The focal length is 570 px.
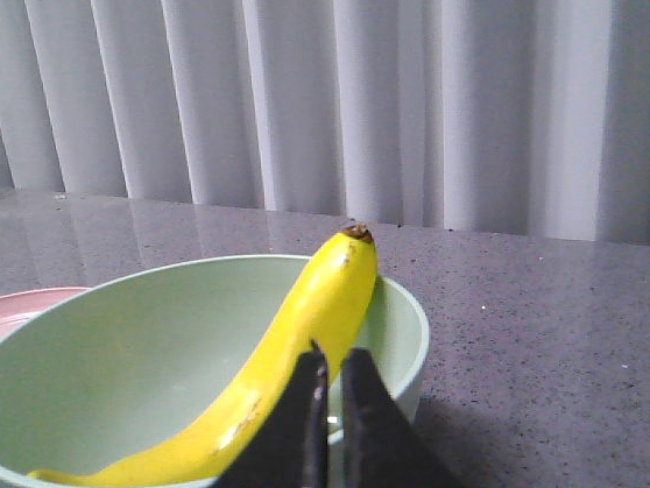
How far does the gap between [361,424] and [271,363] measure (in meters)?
0.187

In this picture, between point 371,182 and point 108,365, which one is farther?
point 371,182

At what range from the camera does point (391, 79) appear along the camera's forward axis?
0.669m

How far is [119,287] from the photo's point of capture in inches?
12.46

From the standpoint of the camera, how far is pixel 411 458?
2.96 inches

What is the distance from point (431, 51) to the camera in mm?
637

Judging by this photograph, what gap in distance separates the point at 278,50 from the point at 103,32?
0.312m

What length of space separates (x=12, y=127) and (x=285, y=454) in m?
1.164

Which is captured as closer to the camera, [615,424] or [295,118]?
[615,424]

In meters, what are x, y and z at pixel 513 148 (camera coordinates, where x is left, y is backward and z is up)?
(-0.208, -0.630, 0.105)

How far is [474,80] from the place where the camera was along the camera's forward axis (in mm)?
610

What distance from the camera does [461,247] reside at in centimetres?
60.7

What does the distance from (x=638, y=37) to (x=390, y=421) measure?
572 millimetres

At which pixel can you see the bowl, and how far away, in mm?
(101,372), 300 mm

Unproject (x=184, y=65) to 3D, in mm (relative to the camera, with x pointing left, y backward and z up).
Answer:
(196, -795, 248)

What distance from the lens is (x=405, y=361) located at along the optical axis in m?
0.261

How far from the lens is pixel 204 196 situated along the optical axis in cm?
86.5

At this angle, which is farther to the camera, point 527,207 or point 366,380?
point 527,207
